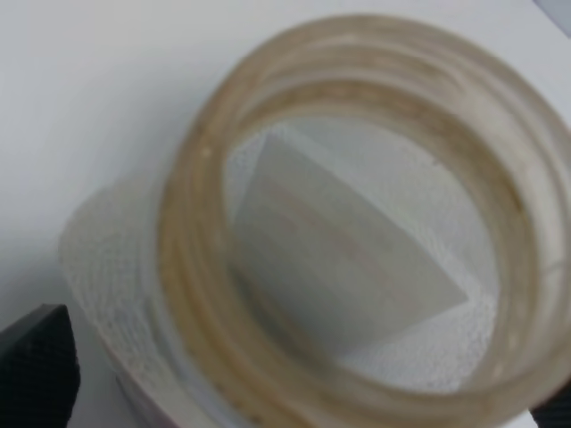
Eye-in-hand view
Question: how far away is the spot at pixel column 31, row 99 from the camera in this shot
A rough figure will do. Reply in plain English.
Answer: From where the picture was taken, the spot at pixel column 31, row 99 is about 0.20m away.

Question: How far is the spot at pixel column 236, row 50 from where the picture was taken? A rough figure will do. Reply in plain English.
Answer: The spot at pixel column 236, row 50 appears at a camera distance of 0.23m.

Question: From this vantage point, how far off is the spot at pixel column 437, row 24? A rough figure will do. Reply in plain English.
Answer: The distance between the lens and the spot at pixel column 437, row 24 is 0.27m.

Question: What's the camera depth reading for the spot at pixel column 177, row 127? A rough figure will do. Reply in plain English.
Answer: From the lens, the spot at pixel column 177, row 127 is about 0.20m away.

